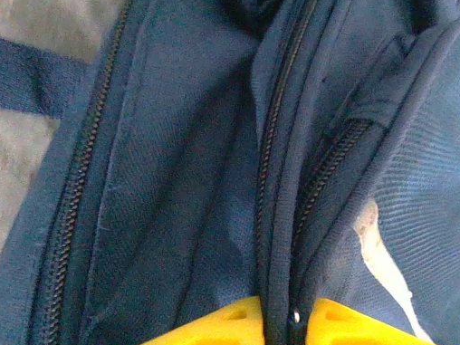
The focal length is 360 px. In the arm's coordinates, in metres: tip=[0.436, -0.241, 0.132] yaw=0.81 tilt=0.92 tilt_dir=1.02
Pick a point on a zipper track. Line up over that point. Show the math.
Zipper track: at (83, 157)
Where the gripper would land: (192, 274)
Gap right in the image ≈ -0.021 m
Gap up in the image ≈ 0.041 m
Image right, in the arm's axes = (cos(yaw), sin(yaw)) = (cos(0.81), sin(0.81)) = (0.689, 0.724)
Image up, in the arm's axes = (-sin(yaw), cos(yaw)) = (-0.724, 0.689)
Move = gap right × image right + gap up × image up = -0.021 × (0.689, 0.724) + 0.041 × (-0.724, 0.689) = (-0.044, 0.013) m
New position = tip + move = (0.436, -0.241) + (-0.044, 0.013) = (0.392, -0.228) m
Distance to move = √((-0.044)² + 0.013²) = 0.046 m
Lined up to begin with (within 0.02 m)? 0.046 ≥ 0.02, so no
